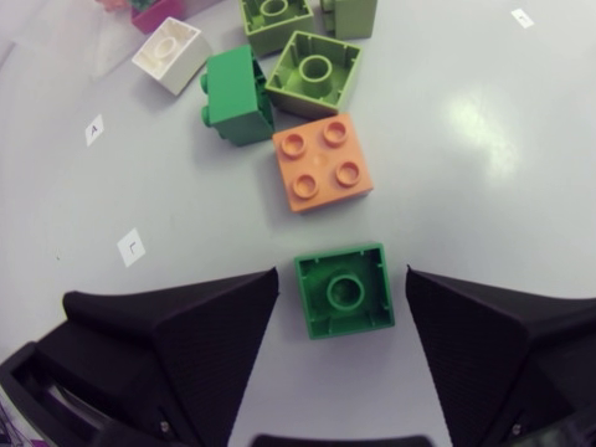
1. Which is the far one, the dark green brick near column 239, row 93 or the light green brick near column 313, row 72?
Farther: the light green brick
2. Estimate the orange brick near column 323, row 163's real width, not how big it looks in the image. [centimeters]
3 cm or so.
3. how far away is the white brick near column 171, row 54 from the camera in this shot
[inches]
About 4 in from the camera.
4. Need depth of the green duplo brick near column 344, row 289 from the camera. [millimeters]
106 mm from the camera.
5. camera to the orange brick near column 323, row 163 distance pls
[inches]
Somewhere near 4 in.
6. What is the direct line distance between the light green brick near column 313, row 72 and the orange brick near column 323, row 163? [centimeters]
Roughly 4 cm in a straight line.
